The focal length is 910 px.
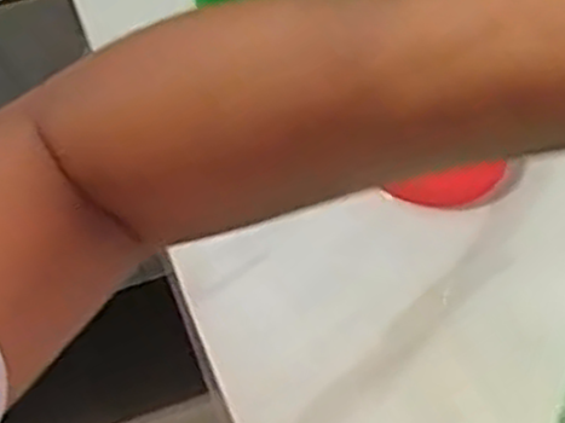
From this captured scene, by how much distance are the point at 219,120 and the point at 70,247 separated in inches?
2.64

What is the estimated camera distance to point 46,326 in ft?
0.87

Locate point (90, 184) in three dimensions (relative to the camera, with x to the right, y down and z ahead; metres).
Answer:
(-0.054, -0.008, 0.258)

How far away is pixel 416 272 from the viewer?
650mm

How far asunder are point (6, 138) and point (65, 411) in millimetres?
1212

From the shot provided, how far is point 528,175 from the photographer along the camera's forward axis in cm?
68.6

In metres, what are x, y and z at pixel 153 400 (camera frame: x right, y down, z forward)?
(-0.209, 0.305, 1.482)

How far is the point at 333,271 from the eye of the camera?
662 mm

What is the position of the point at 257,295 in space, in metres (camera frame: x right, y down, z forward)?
(-0.018, 0.060, 0.658)

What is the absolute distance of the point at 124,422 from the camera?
152.3 cm

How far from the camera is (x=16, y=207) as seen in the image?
254mm

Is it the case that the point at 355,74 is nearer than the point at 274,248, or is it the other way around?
the point at 355,74

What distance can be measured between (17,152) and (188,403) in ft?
4.31

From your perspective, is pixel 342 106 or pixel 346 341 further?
pixel 346 341

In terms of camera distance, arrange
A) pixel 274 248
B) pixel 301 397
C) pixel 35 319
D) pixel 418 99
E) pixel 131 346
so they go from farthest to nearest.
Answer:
1. pixel 131 346
2. pixel 274 248
3. pixel 301 397
4. pixel 35 319
5. pixel 418 99

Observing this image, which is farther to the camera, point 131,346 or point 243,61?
point 131,346

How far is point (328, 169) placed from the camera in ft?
0.77

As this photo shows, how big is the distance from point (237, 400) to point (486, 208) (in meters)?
0.23

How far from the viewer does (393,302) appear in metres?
0.64

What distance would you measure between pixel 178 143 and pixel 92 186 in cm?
3.7

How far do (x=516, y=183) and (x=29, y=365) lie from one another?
1.622 feet

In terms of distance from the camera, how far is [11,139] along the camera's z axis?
0.27m

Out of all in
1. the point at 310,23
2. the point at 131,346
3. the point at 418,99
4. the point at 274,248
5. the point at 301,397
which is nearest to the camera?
the point at 418,99
